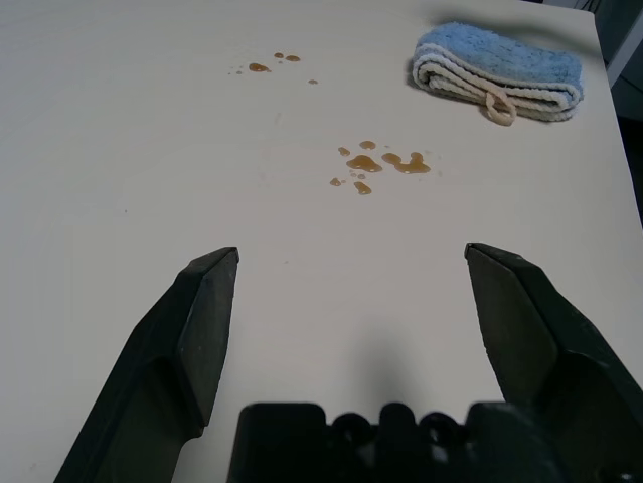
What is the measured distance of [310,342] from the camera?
0.589ft

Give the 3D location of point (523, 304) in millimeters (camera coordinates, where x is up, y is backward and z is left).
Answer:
(-14, -90, -46)

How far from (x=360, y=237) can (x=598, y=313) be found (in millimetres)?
133

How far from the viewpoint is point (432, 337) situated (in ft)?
0.616

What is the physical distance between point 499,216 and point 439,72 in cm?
17.6

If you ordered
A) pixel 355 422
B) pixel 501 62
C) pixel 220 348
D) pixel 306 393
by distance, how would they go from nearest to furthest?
pixel 355 422 < pixel 220 348 < pixel 306 393 < pixel 501 62

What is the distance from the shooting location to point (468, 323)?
19.6cm

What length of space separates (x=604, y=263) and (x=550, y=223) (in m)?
0.039

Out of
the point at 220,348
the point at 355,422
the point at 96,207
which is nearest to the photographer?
the point at 355,422

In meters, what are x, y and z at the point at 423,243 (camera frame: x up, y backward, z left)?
(-0.001, -0.233, -0.060)

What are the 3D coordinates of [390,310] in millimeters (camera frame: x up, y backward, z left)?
(-34, -197, -35)

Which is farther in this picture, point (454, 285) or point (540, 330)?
point (454, 285)

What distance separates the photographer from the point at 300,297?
19.6 centimetres

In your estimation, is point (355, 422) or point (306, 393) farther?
point (306, 393)

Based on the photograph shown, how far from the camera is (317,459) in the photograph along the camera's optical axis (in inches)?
2.22

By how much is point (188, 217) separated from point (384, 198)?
0.401 ft

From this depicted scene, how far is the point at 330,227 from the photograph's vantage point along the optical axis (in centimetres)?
23.4

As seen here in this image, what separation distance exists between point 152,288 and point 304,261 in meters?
0.077

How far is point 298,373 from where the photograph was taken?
16.8 cm

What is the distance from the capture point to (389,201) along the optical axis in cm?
25.8

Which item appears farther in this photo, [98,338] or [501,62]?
[501,62]

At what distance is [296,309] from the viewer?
0.191 metres

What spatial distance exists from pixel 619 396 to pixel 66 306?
0.199 metres
